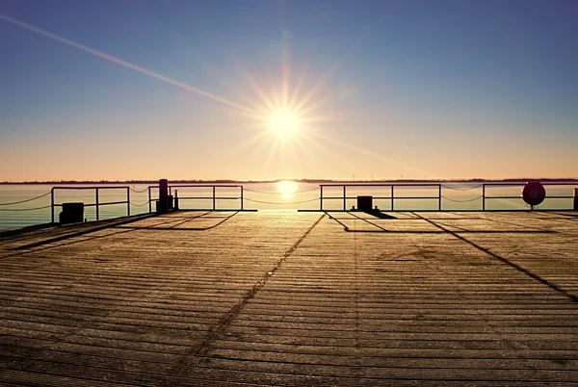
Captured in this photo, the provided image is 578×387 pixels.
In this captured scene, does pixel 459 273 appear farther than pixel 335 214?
No

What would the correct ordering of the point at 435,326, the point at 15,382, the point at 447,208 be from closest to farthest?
1. the point at 15,382
2. the point at 435,326
3. the point at 447,208

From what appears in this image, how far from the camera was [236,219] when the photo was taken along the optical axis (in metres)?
15.9

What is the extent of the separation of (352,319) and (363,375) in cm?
127

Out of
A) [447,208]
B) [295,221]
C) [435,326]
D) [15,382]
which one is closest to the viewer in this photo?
[15,382]

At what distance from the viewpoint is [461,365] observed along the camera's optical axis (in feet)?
11.2

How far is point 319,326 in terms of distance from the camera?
429 centimetres

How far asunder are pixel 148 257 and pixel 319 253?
3.25 m

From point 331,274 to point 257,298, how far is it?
164 cm

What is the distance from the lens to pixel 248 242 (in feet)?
32.9

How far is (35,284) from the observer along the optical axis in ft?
19.6

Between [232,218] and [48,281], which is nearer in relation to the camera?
[48,281]

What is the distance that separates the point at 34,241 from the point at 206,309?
738 centimetres

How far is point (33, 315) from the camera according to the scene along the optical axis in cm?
466

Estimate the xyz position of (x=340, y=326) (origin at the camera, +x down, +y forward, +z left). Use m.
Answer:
(1.33, 4.28, -0.51)

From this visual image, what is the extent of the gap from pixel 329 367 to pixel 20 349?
2.67 metres

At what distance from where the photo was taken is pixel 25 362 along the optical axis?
347 cm

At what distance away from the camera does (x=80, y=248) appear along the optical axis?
905 centimetres

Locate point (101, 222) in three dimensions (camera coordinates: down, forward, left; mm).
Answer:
(994, 14547, 6342)

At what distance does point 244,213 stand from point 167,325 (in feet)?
46.3

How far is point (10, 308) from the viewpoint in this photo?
4898 millimetres

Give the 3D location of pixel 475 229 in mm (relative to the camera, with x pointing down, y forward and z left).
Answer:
(1014, 12062, -5232)

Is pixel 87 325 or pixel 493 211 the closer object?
pixel 87 325
